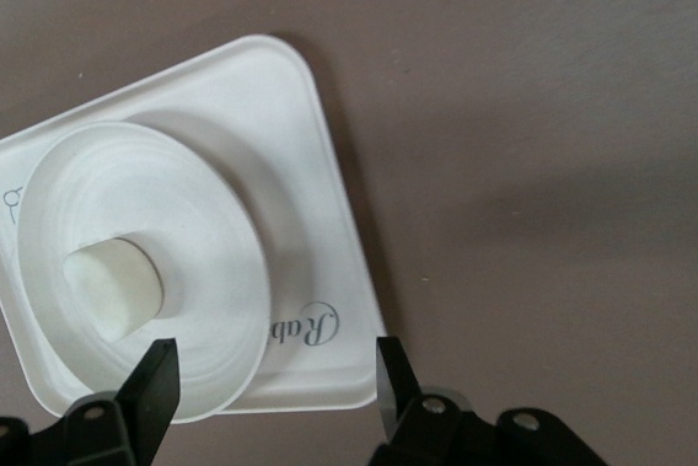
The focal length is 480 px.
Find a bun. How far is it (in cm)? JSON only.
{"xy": [114, 284], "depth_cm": 29.5}
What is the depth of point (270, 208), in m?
0.282
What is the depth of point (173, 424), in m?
0.346
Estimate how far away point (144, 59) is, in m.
0.300
